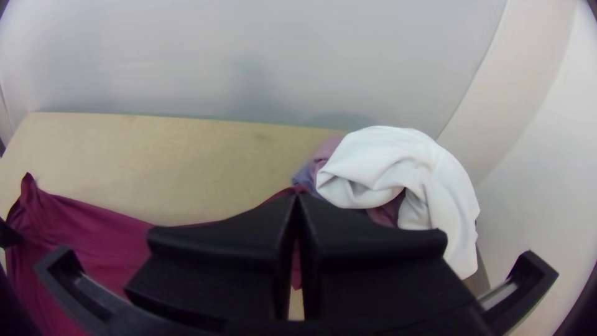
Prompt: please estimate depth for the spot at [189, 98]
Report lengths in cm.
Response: 40.9 centimetres

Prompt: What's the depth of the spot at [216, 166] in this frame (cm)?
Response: 32.9 centimetres

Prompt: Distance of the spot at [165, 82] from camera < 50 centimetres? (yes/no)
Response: yes

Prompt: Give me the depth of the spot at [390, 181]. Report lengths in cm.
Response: 21.5 centimetres

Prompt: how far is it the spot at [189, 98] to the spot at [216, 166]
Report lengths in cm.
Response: 18.7 centimetres

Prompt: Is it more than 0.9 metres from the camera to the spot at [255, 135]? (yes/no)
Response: no

